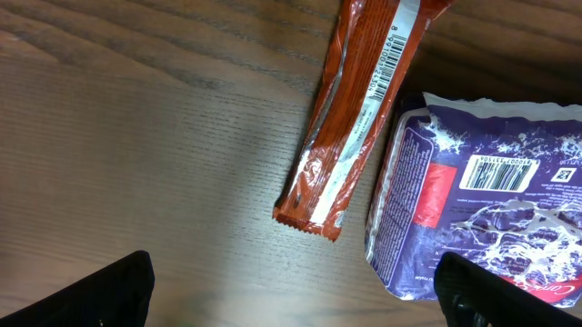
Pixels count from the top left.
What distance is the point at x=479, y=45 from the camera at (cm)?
16.7 centimeters

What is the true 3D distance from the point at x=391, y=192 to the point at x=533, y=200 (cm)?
6.8 centimeters

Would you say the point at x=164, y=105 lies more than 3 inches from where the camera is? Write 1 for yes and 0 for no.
1

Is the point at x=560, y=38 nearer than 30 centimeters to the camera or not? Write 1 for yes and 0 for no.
1

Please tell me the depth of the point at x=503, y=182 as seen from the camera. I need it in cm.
14.3 centimeters

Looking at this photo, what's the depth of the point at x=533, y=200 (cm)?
14.7 centimeters

